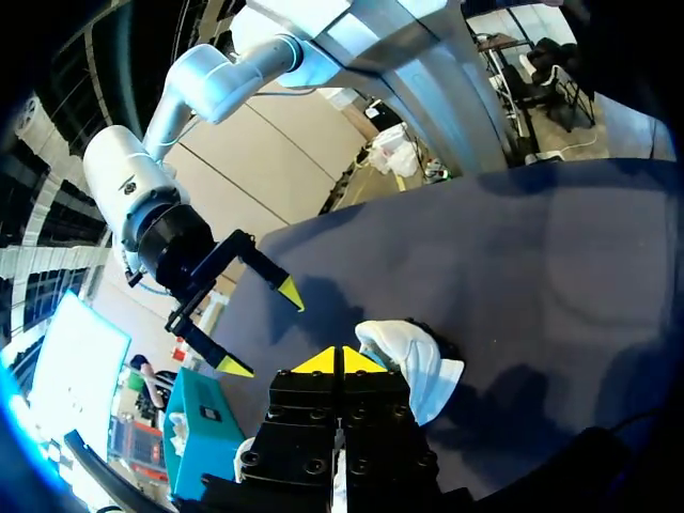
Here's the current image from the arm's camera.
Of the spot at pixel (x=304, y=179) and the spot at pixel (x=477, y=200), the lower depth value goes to the spot at pixel (x=477, y=200).
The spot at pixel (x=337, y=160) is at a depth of 2.67 m.
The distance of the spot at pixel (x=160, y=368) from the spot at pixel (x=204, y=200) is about 1.85 m.
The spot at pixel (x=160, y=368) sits 1.65 m from the camera.
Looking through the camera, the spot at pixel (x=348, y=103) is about 2.33 m away.
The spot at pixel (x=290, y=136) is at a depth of 2.24 m.
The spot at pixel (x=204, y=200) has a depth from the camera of 1.81 m.
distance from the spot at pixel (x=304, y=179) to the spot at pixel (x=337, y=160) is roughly 0.55 m
